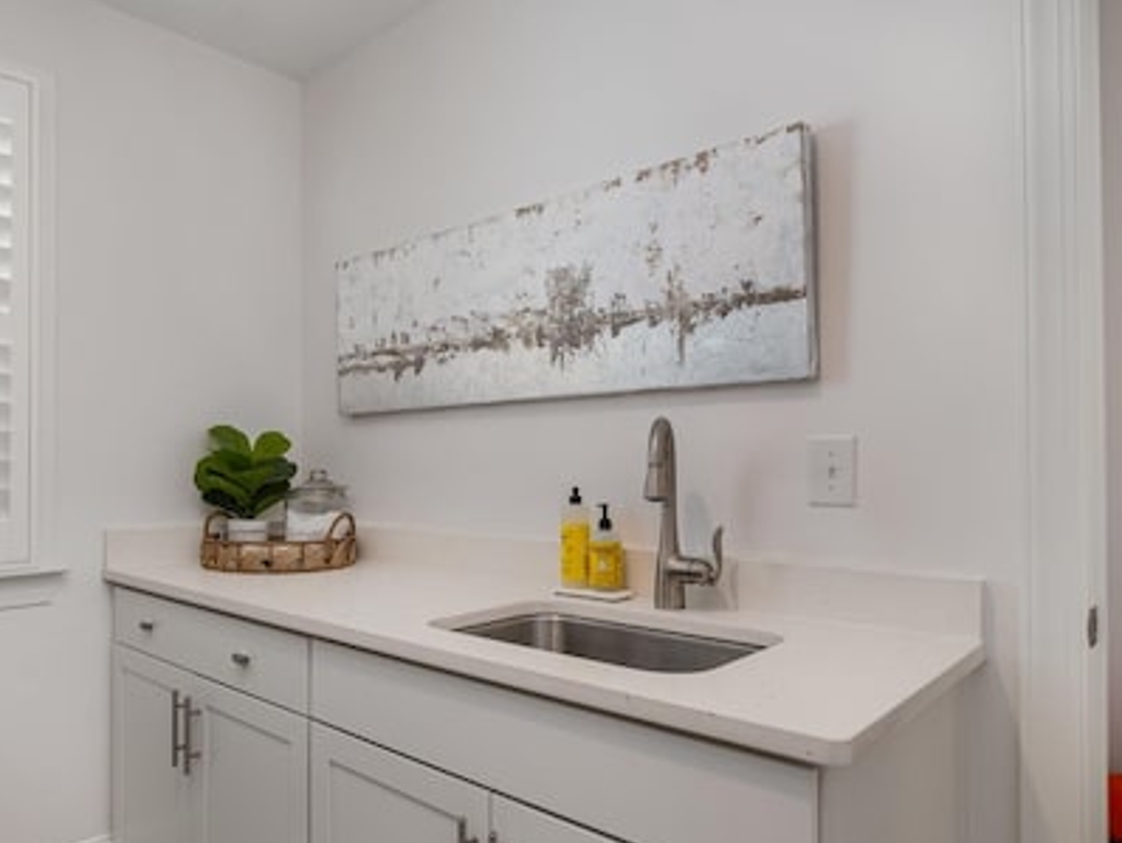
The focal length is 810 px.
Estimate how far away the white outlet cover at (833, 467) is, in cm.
145.8
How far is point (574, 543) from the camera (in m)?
1.739
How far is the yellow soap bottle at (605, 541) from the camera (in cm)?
168.0
